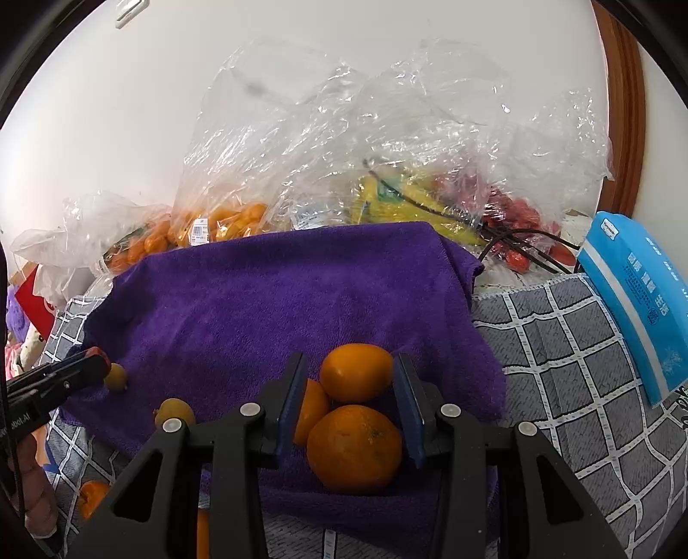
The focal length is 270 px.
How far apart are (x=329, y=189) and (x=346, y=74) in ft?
0.551

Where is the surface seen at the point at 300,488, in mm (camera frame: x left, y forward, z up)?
(24, 104, -97)

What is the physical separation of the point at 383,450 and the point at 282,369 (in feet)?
0.302

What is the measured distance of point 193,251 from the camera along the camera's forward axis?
0.246 metres

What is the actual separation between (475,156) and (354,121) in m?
0.123

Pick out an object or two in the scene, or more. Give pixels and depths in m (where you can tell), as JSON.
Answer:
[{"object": "oval orange", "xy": [356, 372], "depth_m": 0.121}, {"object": "purple towel", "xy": [275, 310], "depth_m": 0.206}, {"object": "blue packet", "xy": [637, 297]}]

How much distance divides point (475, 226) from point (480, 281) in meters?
0.054

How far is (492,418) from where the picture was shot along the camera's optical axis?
0.089 meters

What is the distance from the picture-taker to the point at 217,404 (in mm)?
146

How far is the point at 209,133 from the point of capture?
25.1 cm

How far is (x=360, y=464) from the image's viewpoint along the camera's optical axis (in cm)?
8.8

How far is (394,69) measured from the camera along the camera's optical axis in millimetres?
144

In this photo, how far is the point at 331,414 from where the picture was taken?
4.18 inches

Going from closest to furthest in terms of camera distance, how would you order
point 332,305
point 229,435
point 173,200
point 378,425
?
point 229,435 < point 378,425 < point 332,305 < point 173,200

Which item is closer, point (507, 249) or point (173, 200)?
point (507, 249)

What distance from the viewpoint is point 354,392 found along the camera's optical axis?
120 mm

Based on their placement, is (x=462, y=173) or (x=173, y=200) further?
(x=173, y=200)

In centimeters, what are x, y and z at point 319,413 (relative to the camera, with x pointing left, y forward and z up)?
(1.4, 11.6, -5.7)
